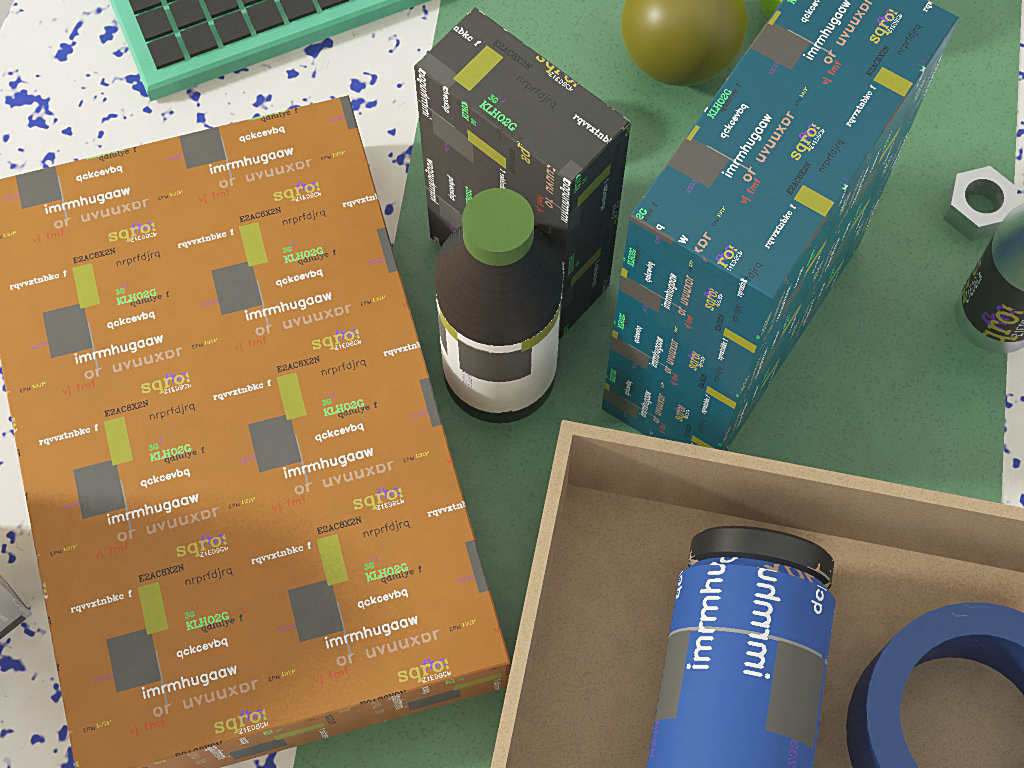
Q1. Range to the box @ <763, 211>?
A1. 64.6 cm from the camera.

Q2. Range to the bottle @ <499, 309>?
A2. 72.3 cm from the camera.

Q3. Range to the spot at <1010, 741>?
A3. 77.8 cm from the camera.

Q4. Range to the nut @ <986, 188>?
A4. 88.0 cm from the camera.

